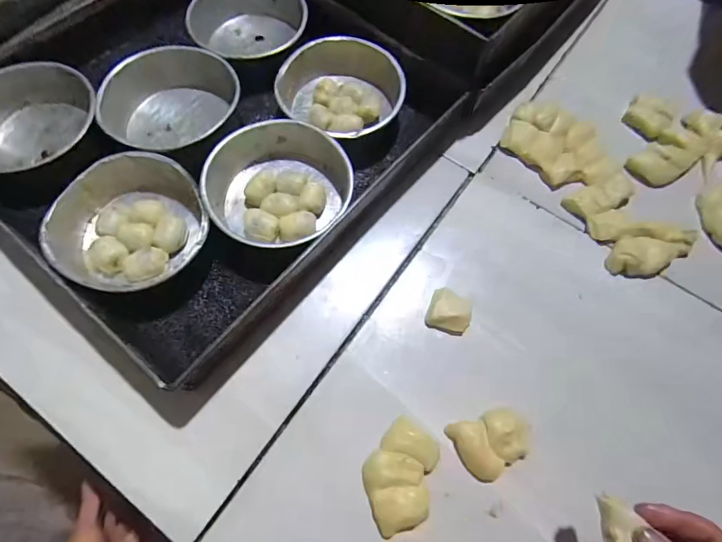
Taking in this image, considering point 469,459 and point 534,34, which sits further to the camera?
point 534,34

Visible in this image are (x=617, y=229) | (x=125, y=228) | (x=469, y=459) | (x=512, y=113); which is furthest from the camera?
(x=512, y=113)

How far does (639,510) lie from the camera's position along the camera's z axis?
27.9 cm

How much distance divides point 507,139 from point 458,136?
6.2 cm

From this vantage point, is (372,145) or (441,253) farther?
(372,145)

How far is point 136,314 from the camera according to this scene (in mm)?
415

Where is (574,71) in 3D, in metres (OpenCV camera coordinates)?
(0.310, -0.289, 0.575)

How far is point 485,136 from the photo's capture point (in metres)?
0.527

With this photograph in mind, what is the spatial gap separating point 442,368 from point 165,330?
0.287m

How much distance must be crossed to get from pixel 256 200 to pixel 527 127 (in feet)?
1.162

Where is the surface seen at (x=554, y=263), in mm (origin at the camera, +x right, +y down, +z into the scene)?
(223, -9, 457)

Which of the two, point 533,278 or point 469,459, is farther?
point 533,278

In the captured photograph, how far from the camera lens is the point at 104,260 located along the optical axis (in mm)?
413

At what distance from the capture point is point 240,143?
45.4 cm

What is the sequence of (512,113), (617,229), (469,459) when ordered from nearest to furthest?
(469,459) → (617,229) → (512,113)

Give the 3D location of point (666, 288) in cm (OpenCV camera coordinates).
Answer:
(32.7, 1.9, 42.5)

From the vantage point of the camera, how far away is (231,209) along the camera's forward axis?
0.465 meters

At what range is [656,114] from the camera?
1.723ft

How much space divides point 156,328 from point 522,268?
403mm

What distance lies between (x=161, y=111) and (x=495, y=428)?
536 millimetres

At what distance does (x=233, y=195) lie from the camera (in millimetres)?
470

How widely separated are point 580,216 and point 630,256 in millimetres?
69

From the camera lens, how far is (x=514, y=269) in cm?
45.7
